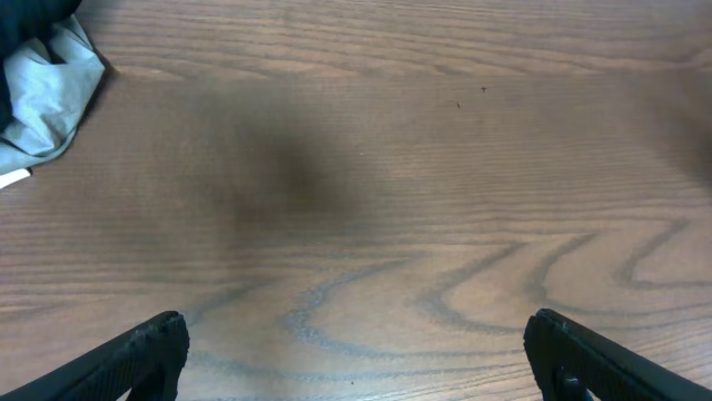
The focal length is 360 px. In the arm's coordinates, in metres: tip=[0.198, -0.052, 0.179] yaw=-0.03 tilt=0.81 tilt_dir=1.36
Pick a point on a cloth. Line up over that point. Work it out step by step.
Cloth: at (50, 87)
Spot straight below the gripper: (309, 327)
Offset right in the picture ~ -0.191 m
Offset up in the picture ~ 0.153 m
Picture right, in the arm's axes = (cos(yaw), sin(yaw)) = (cos(-0.03), sin(-0.03)) = (1.000, -0.030)
Picture up, in the arm's axes = (-sin(yaw), cos(yaw)) = (0.030, 1.000)
Move = offset right * picture right + offset up * picture up = -0.191 * (1.000, -0.030) + 0.153 * (0.030, 1.000) = (-0.186, 0.159) m
New position = tip + move = (0.198, -0.052) + (-0.186, 0.159) = (0.012, 0.107) m
Distance to move = sqrt((-0.186)**2 + 0.159**2) = 0.245 m
Lined up already (within 0.02 m)? 0.245 >= 0.02, so no
